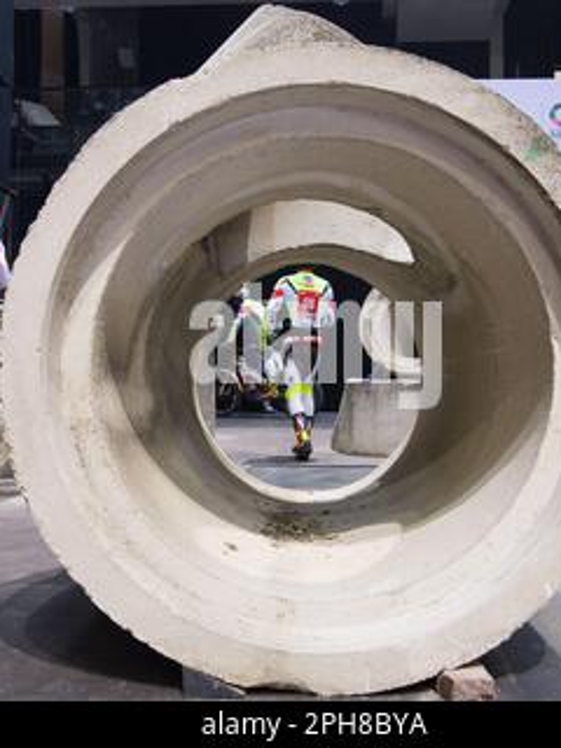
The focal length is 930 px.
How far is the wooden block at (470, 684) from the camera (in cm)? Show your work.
Edges: (435, 684), (496, 683)
True span ≈ 13.4 cm
Span in pixels = √((496 − 435)² + (684 − 683)²) = 61 px
Depth = focal length × true span ÷ span in pixels = 930 × 13.4 ÷ 61 = 204.3 cm
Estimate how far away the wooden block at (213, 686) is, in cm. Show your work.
Edges: (181, 675), (246, 697)
True span ≈ 15.5 cm
Span in pixels = √((246 − 181)² + (697 − 675)²) = 69 px
Depth = focal length × true span ÷ span in pixels = 930 × 15.5 ÷ 69 = 208.9 cm
